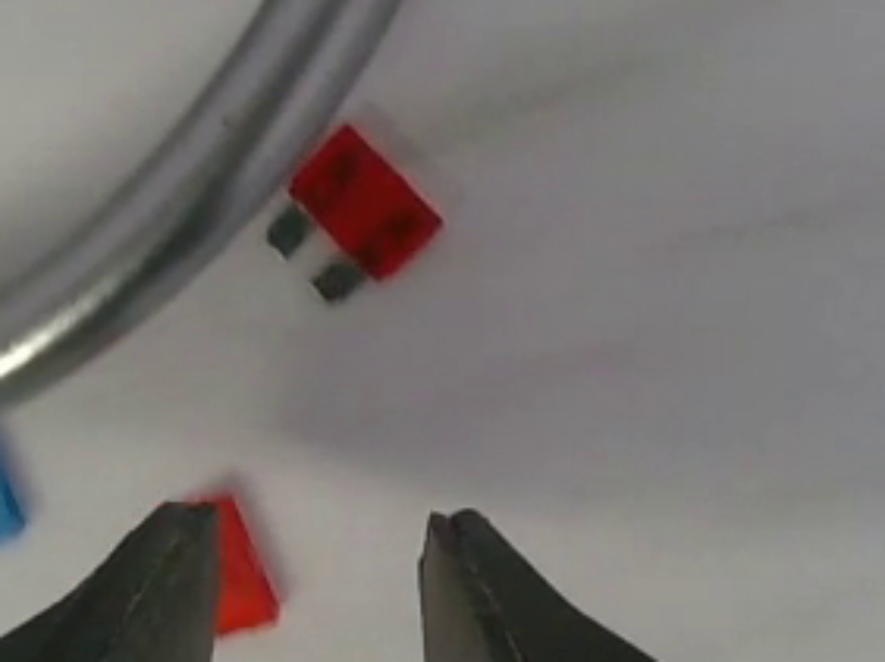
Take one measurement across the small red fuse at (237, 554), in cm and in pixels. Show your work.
Actual span ≈ 1.9 cm
Opposite edges: (228, 493), (250, 629)
Apparent span = √((250 − 228)² + (629 − 493)²) = 138 px
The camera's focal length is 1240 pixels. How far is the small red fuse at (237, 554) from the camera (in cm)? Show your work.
Depth = focal length × actual span ÷ apparent span = 1240 × 1.9 ÷ 138 = 17.1 cm
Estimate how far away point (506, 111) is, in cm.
16.4
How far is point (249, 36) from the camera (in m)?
0.147
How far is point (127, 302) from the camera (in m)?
0.151
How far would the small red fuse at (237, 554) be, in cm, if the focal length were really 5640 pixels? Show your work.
Depth = focal length × actual span ÷ apparent span = 5640 × 1.9 ÷ 138 = 77.7 cm
